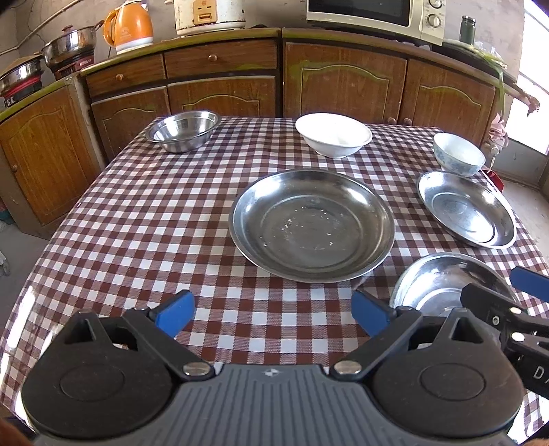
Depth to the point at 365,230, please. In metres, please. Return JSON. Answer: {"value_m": 0.34}
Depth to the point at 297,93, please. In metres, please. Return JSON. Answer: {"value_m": 0.71}
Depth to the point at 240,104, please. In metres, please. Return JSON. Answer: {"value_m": 0.76}
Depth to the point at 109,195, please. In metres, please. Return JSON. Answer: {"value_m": 0.40}
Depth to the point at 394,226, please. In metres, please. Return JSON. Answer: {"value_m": 0.30}
